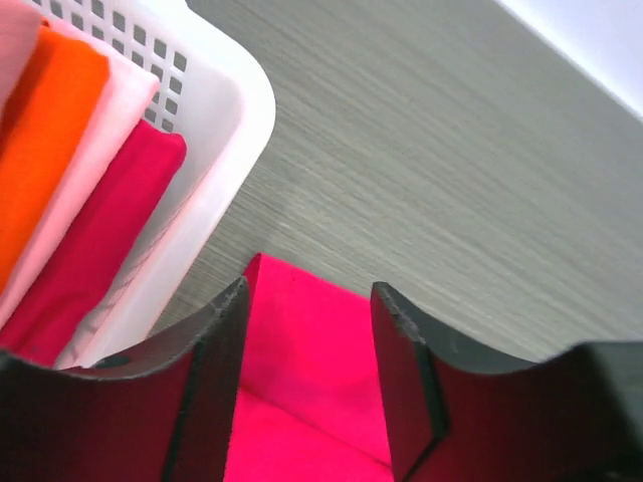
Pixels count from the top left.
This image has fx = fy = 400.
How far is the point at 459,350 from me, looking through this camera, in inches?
3.2 in

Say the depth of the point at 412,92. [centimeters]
36.3 cm

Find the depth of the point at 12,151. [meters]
0.127 m

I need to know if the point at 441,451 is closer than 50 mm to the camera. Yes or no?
No

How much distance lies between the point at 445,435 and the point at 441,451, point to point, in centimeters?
0.5 cm

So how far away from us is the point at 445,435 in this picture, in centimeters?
7.0 cm

